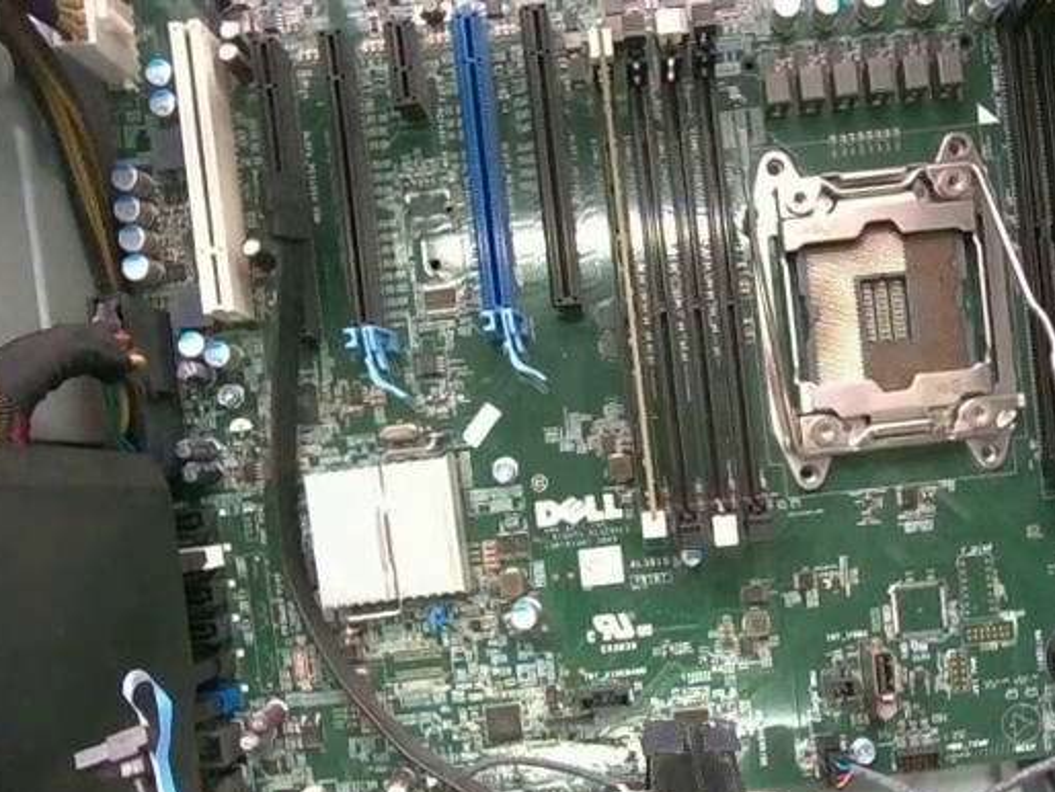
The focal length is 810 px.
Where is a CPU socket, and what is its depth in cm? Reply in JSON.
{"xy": [881, 275], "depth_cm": 24.4}
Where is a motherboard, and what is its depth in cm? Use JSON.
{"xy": [731, 327], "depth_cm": 24.6}
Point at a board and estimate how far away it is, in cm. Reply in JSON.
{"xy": [955, 563], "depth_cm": 24.9}
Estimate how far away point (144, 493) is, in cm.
21.6
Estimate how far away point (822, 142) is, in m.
0.246
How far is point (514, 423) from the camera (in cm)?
24.9
